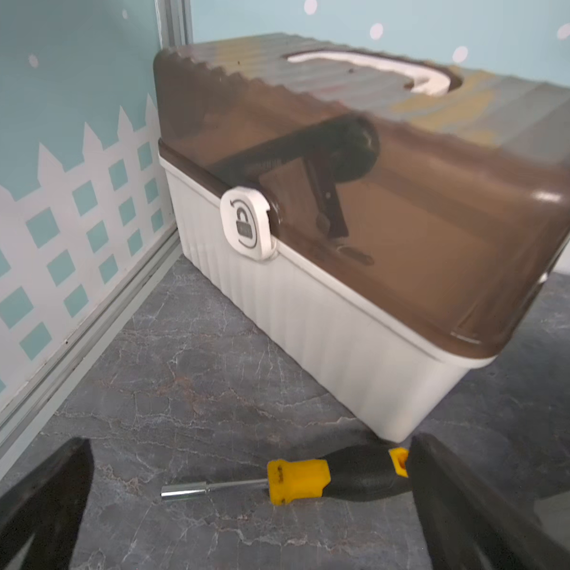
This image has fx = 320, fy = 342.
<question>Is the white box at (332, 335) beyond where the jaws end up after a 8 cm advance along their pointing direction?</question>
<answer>yes</answer>
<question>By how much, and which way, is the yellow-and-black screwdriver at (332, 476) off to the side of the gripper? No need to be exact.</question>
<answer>right 6 cm</answer>
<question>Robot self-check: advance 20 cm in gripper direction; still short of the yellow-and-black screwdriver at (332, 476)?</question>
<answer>no</answer>
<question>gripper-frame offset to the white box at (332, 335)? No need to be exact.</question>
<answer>right 6 cm, then down 6 cm, then forward 13 cm</answer>
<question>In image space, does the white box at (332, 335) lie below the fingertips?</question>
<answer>no</answer>
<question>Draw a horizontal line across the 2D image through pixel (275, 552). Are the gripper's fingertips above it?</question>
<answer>yes</answer>
